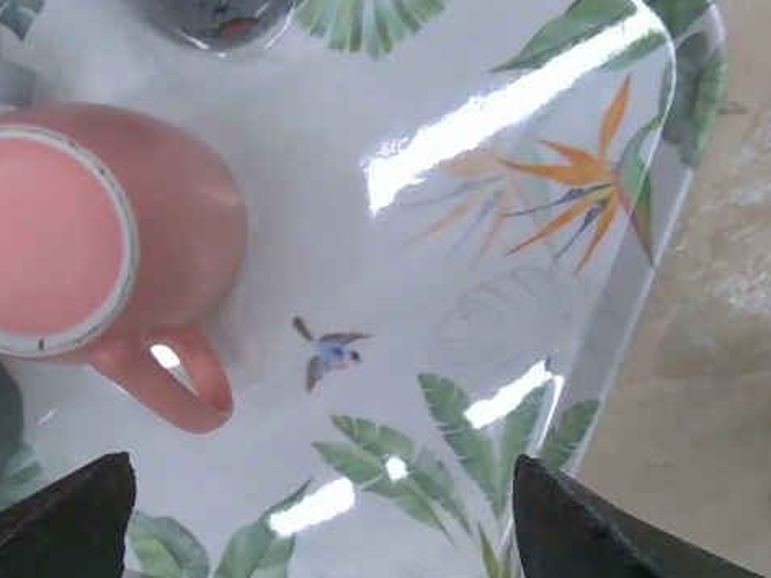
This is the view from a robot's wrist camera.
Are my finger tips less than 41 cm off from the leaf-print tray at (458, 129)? Yep
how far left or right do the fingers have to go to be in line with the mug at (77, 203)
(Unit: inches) Left by 2.4 in
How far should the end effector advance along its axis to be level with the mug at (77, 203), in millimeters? About 60 mm
